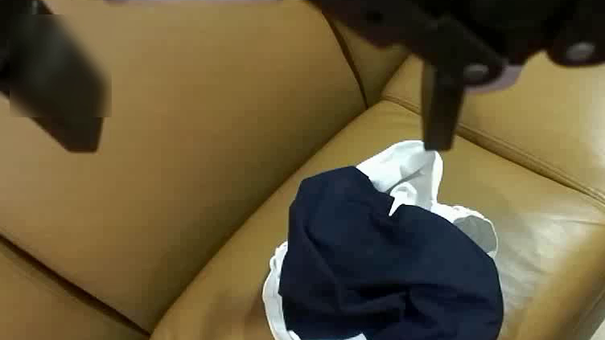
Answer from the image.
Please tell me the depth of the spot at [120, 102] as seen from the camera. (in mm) 820
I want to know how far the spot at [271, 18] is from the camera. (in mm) 919
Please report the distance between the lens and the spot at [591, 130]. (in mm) 858
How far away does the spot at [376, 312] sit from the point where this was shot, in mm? 588
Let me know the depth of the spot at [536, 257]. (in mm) 778
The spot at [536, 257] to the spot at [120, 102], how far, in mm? 599
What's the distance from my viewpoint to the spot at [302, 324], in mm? 641
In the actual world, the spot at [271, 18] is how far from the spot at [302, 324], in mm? 489
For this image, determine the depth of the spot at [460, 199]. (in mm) 862
